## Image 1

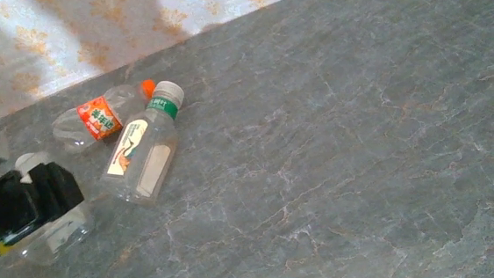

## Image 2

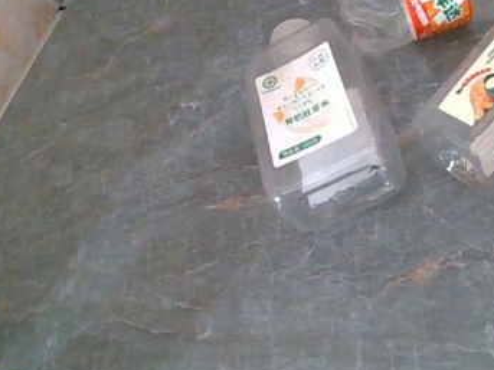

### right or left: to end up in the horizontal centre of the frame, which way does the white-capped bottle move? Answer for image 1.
right

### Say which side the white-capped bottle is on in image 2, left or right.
right

